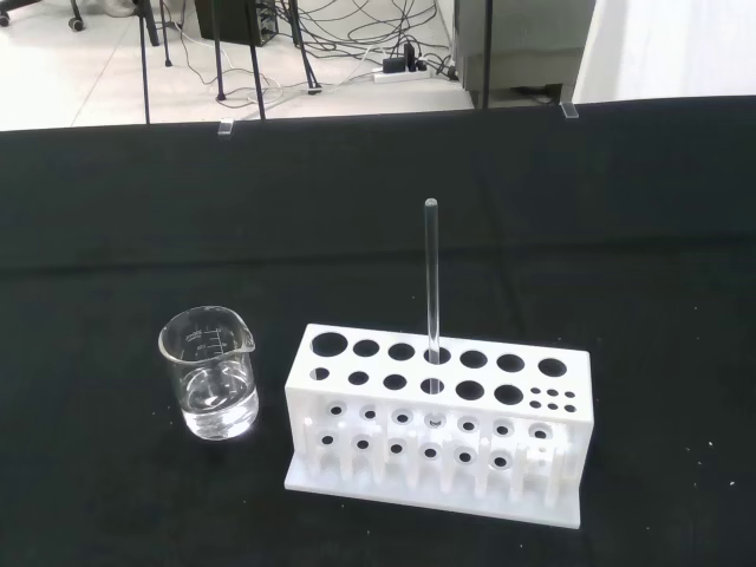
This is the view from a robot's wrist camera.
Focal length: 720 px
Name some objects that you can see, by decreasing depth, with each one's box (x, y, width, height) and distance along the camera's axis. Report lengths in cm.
- black power adapter: [404, 41, 13, 31], 289.5 cm
- white power strip: [373, 69, 58, 15], 286.2 cm
- glass beaker: [158, 306, 101, 135], 62.8 cm
- white test tube rack: [285, 325, 308, 203], 53.4 cm
- glass stirring rod: [424, 198, 17, 195], 44.1 cm

